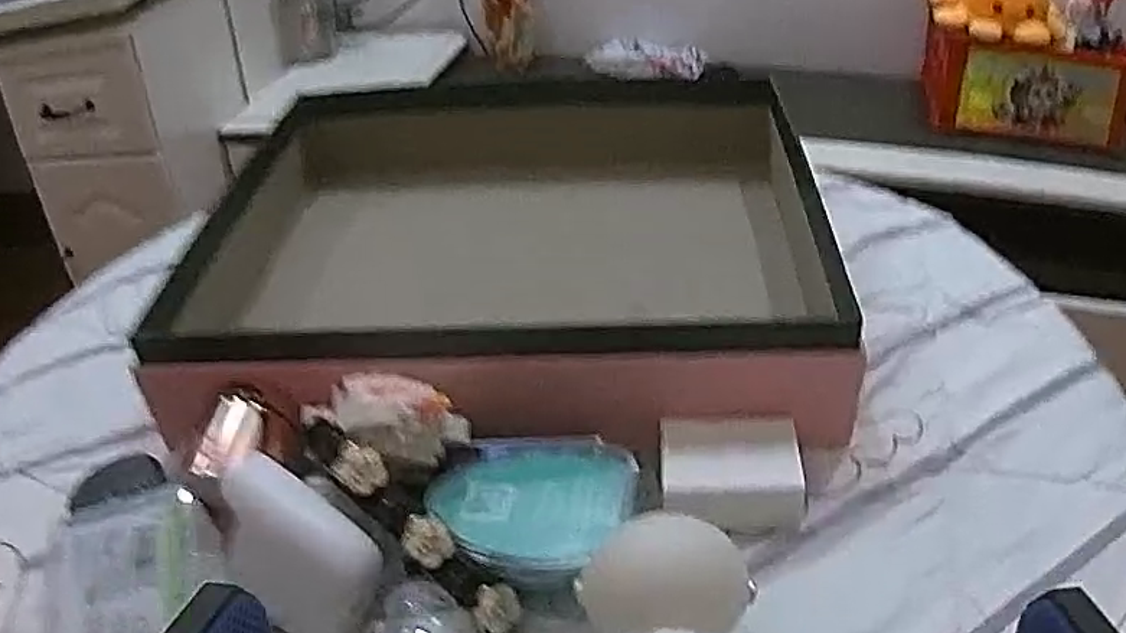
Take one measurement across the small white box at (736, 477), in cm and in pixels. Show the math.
Real size ≈ 5.0 cm
Opposite edges: (661, 477), (806, 477)
Apparent size = 806 - 661 = 145 px
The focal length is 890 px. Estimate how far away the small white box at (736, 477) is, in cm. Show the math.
Depth = focal length · real size / apparent size = 890 · 5.0 / 145 = 30.7 cm
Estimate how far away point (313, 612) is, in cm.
26.2
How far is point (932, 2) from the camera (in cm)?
123.7
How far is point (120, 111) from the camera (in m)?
1.09
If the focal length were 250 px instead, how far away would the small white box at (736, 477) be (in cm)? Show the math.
Depth = focal length · real size / apparent size = 250 · 5.0 / 145 = 8.6 cm
